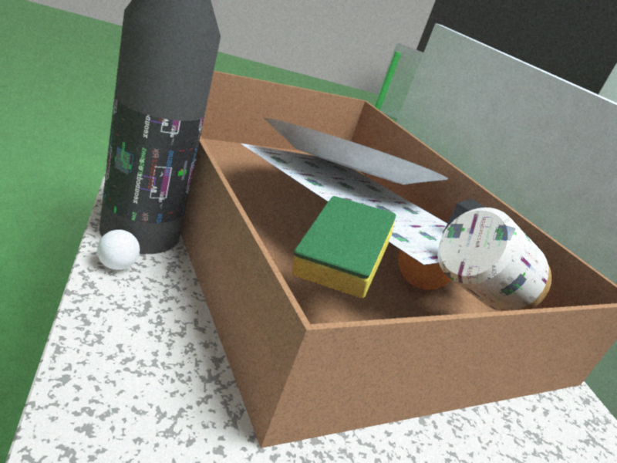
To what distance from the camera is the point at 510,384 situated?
0.495m

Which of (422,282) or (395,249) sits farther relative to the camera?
(395,249)

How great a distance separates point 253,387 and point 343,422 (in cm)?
8.0

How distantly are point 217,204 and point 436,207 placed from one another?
1.353 ft

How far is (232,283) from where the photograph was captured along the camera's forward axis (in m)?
0.440

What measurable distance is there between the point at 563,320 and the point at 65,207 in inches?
70.82

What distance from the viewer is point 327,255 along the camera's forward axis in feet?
1.441

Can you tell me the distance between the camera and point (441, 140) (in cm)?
122.9

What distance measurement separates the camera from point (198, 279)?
52.7cm

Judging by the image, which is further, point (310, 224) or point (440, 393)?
point (310, 224)

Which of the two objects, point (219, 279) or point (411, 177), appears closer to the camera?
point (219, 279)

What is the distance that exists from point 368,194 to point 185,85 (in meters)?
0.297

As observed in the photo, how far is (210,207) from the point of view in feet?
1.643

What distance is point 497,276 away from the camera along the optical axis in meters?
0.463

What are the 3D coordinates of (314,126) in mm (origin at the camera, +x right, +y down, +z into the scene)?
(11, -198, 940)

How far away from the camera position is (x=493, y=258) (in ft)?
1.520

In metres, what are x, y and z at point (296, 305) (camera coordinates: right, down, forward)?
(-0.008, 0.050, 0.341)
